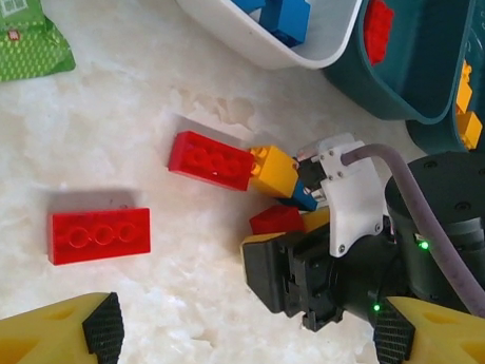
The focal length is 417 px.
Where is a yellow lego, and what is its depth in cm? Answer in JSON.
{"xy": [274, 171], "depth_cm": 34.8}
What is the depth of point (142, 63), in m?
0.317
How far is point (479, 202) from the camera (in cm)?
17.9
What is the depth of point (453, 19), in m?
0.492
